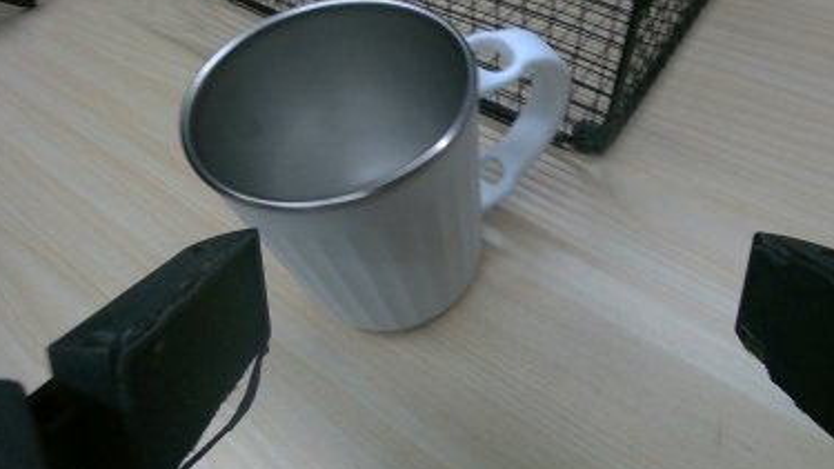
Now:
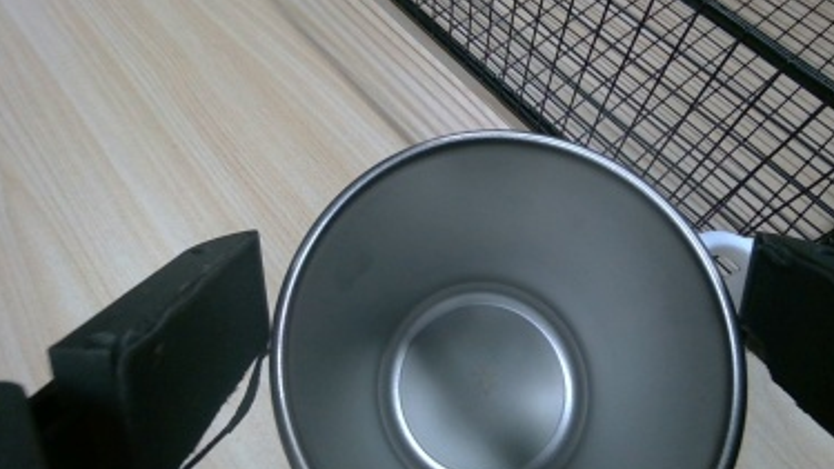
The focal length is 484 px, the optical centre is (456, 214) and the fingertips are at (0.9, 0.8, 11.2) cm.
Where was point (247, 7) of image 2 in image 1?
[161, 54]
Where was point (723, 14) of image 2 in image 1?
out of view
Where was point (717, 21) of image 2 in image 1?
out of view
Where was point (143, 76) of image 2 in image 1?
[83, 121]
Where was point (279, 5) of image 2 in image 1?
[187, 47]
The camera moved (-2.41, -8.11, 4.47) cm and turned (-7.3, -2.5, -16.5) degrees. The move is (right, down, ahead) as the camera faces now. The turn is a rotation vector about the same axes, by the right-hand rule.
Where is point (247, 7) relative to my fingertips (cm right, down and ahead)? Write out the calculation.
Match in image 1: (161, 54)
Lens distortion: small
With the camera's turn undone = (161, 54) rotated by (7.3, 2.5, 16.5) degrees = (240, -92)
Parallax in y = -92 − 7 = -99 px
Pixels from centre = -92 − 214 = -306 px
Depth = (focal length × move down − pixels from centre × move ahead) / parallax = (484 × (-8.11) − (-306) × 4.47) / (-99) = (-3925.24 − (-1367.82)) / (-99) = -2557.42 / (-99) = 25.8 cm
Right of the camera = (x − centre x) × depth / focal length = (247 − 456) × 25.8 / 484 = -11.1 cm
Down from the camera = (y − centre y) × depth / focal length = (7 − 214) × 25.8 / 484 = -11.0 cm
Offset = (right, down, depth) − fingertips = (-11.1, -11.0, 25.8) − (0.9, 0.8, 11.2) = (-12.0, -11.8, 14.6) cm
Would the fingertips close on that exact spot? no
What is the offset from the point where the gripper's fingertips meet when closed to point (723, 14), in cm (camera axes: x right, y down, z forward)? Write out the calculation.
Match in image 1: out of view, so can't triangulate
Estimated depth ≈ 12.3 cm
Right of the camera = (x − centre x) × depth / focal length = (723 − 456) × 12.3 / 484 = 6.8 cm
Down from the camera = (y − centre y) × depth / focal length = (14 − 214) × 12.3 / 484 = -5.1 cm
Offset = (right, down, depth) − fingertips = (6.8, -5.1, 12.3) − (0.9, 0.8, 11.2) = (5.9, -5.9, 1.1) cm
Would the fingertips close on that exact spot? no
